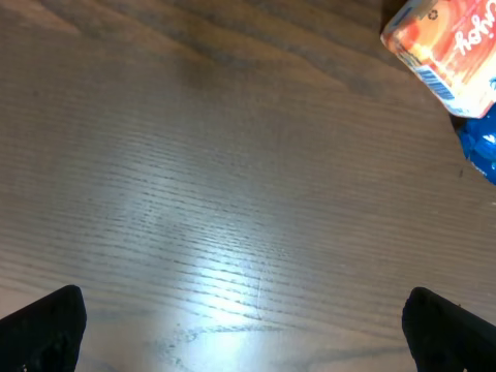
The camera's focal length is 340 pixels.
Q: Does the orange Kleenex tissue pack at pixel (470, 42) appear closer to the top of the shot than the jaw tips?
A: Yes.
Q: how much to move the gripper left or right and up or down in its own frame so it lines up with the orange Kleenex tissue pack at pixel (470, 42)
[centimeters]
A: 12.0 cm to the right; 6.3 cm up.
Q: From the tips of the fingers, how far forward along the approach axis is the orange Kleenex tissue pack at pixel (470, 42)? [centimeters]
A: 11.8 cm.
